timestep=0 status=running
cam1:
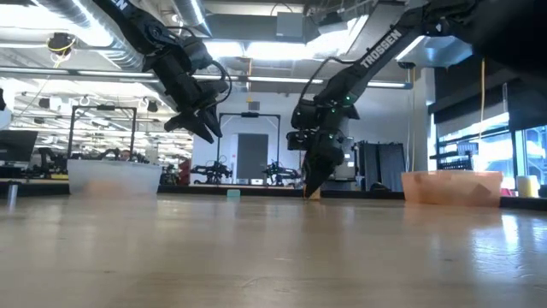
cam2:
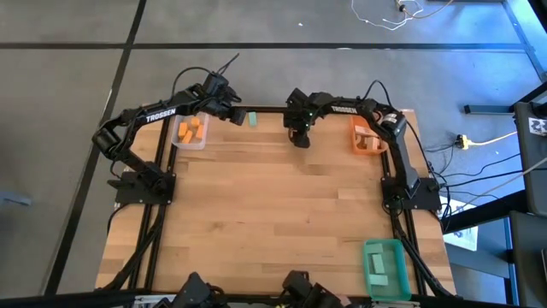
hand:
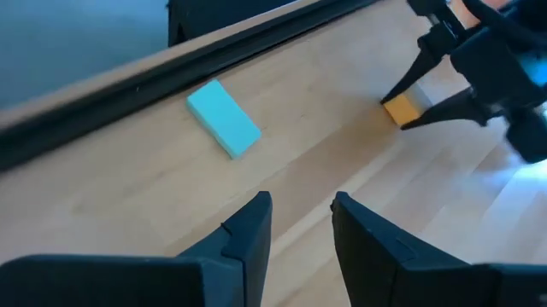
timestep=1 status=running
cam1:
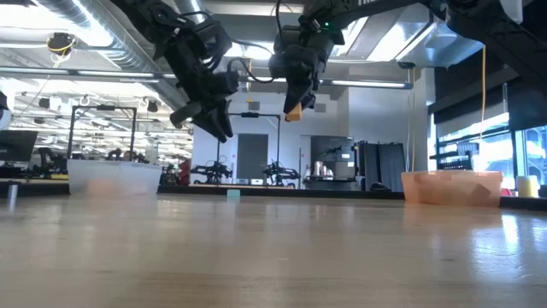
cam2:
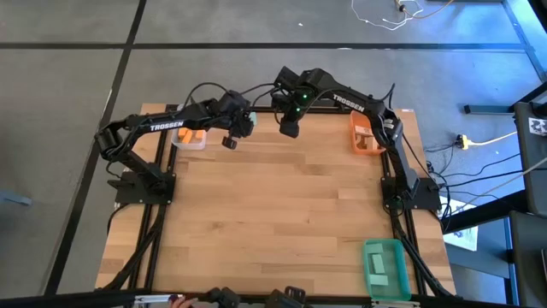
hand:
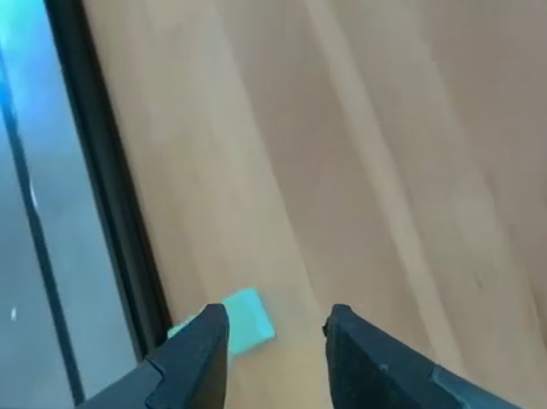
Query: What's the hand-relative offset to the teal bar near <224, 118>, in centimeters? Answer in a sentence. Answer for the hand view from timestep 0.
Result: Relative to the gripper's fingertips, the teal bar near <224, 118> is positioned 5.2 cm to the left, 0.7 cm up and 12.6 cm forward.
